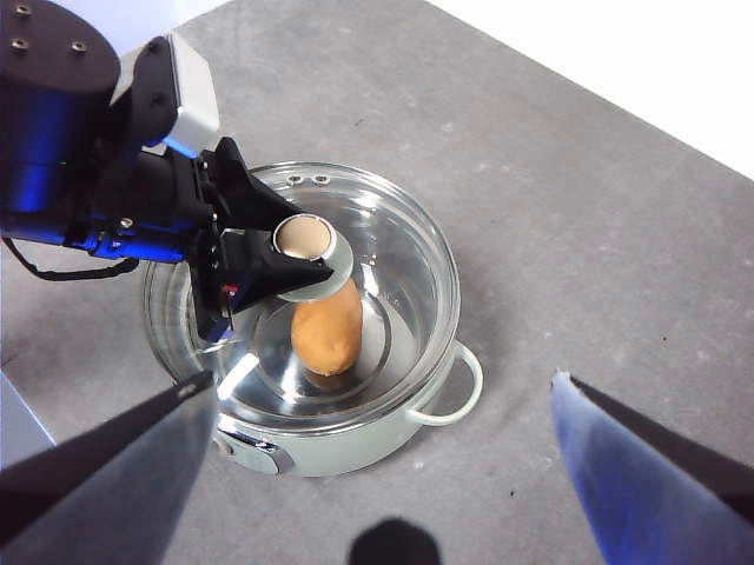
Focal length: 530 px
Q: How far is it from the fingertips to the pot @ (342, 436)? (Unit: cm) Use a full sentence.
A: The pot @ (342, 436) sits 25.5 centimeters from the gripper's fingertips.
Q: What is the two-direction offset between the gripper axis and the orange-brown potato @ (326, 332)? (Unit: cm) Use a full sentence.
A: To center the orange-brown potato @ (326, 332) on the tool axis, the gripper moves 4.9 centimeters left and 12.7 centimeters down.
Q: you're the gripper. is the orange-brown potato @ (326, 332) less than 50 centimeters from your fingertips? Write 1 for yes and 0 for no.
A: 1
